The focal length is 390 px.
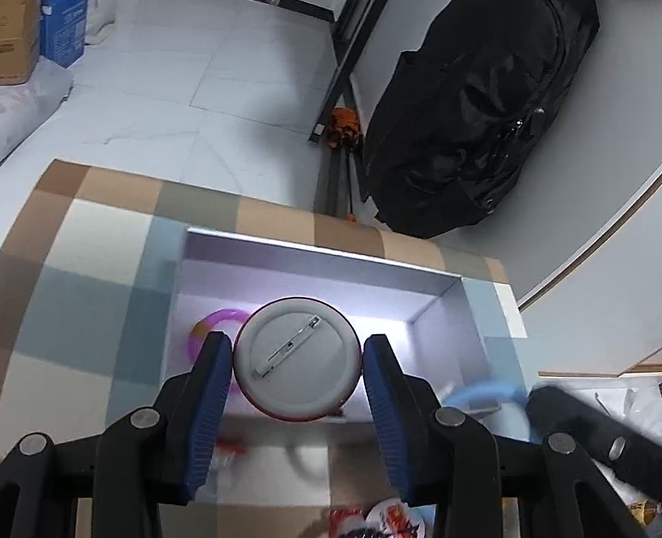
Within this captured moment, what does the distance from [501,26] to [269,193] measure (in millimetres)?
692

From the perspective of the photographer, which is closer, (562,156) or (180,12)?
(562,156)

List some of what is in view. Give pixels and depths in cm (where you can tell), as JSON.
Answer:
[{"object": "open grey box", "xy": [321, 263], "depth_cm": 22.4}, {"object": "black bag", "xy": [484, 93], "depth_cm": 39.5}, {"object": "checked tablecloth", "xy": [96, 275], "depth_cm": 21.1}, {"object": "blue ring", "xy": [491, 392]}, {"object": "round pin badge", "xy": [296, 375], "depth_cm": 12.3}, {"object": "pink bracelet", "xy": [211, 323]}]

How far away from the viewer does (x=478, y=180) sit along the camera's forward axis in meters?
0.474

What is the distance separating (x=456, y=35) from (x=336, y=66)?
1343mm

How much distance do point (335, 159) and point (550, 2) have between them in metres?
0.799

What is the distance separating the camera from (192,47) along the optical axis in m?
1.253

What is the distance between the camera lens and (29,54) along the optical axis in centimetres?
61.9

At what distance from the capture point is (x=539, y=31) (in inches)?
12.77

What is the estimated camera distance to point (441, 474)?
70 millimetres

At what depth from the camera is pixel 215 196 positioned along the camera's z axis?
292mm

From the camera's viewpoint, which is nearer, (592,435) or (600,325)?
(592,435)

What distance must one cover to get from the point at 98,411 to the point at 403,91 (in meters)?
0.563

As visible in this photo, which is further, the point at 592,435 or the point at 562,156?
the point at 562,156

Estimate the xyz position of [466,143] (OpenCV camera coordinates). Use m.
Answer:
(0.172, -0.155, 0.447)

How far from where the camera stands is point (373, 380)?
11.0 centimetres

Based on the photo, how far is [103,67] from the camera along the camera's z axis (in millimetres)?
986

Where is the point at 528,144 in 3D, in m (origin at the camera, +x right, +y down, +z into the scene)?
(0.259, -0.156, 0.436)
